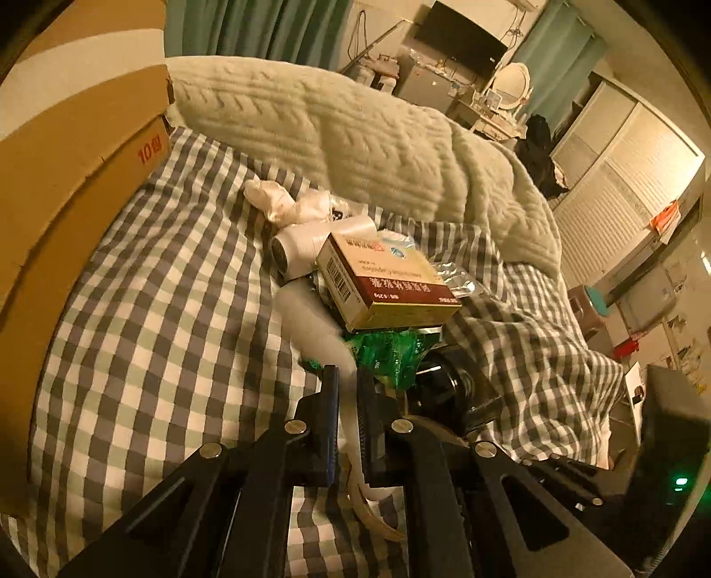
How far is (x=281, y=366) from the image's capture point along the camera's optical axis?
0.529 feet

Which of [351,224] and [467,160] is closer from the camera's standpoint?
[351,224]

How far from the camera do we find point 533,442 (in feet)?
0.548

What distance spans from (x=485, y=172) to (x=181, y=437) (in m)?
0.416

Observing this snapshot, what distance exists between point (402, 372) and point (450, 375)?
0.034 metres

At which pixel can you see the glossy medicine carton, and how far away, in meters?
(382, 280), 0.189 meters

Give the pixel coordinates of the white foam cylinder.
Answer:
(311, 320)

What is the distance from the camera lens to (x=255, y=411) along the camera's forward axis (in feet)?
0.449

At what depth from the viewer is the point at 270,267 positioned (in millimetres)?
220

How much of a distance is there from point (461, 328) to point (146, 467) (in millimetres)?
260

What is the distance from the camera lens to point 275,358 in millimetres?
163

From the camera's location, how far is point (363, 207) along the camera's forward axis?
29.0 cm

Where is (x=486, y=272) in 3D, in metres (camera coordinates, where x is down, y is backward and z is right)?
(-0.036, -0.293, 0.166)

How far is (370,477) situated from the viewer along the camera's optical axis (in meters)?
0.064

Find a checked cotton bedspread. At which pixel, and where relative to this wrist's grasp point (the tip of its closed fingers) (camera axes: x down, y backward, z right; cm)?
(156, 311), offset (-3.0, 0.9, -10.2)

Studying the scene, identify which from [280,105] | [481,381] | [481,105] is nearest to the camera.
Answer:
[481,381]

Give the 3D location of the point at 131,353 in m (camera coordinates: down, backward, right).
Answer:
(0.025, -0.101, -0.104)

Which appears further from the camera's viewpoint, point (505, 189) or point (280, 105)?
point (505, 189)

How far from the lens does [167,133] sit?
5.97 inches

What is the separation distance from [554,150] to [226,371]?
2.943 metres
